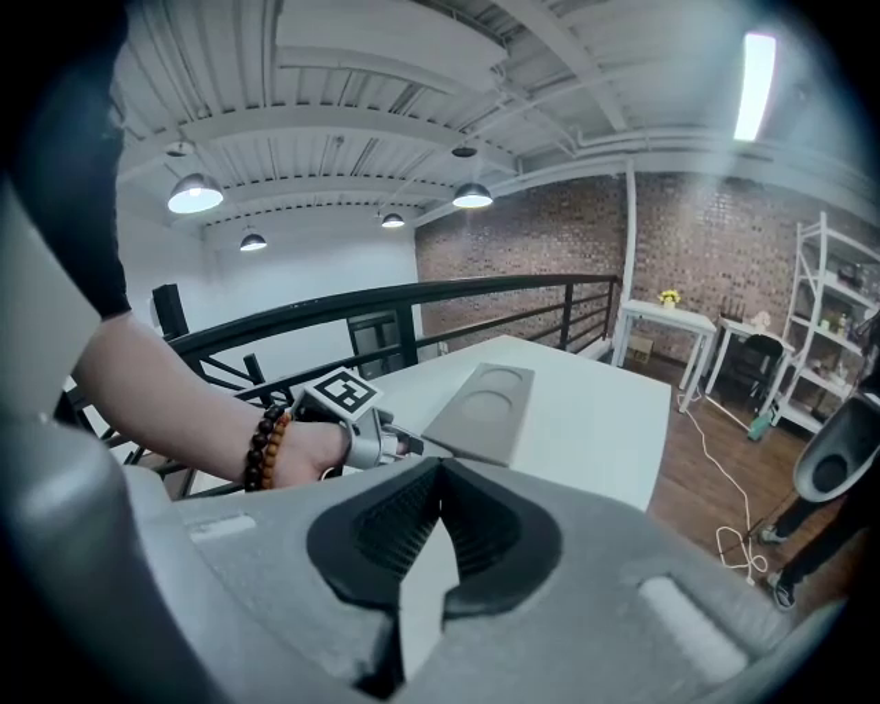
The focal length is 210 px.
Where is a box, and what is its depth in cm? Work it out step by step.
Pixel: (481, 406)
Edge pixels: (448, 402), (524, 420)
Size in the image = √((524 − 448)² + (420 − 402)²) = 78 px
Actual size ≈ 11.7 cm
Depth = focal length × actual size ÷ size in the image = 210 × 11.7 ÷ 78 = 31.5 cm
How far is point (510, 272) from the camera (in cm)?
348.3
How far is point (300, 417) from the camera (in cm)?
20.0
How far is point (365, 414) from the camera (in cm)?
20.6
